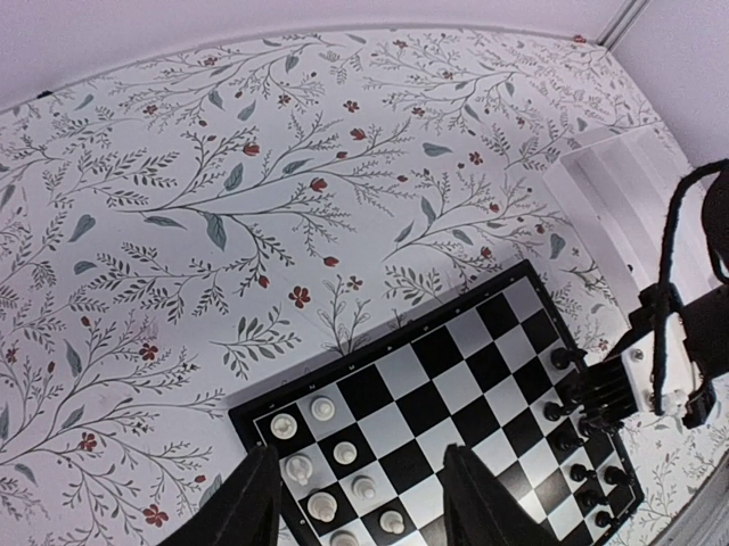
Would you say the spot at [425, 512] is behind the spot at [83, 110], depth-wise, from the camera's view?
no
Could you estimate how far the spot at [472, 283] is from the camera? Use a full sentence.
The depth of the spot at [472, 283] is 33.3 cm.
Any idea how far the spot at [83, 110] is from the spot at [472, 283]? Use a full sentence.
Measured point to point, the spot at [83, 110] and the spot at [472, 283] are 44.2 cm apart.
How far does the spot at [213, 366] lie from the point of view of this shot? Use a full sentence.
The range from the camera to the spot at [213, 366] is 26.8 cm.
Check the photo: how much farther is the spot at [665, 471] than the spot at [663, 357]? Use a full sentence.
The spot at [665, 471] is farther from the camera than the spot at [663, 357] by 15.4 cm.
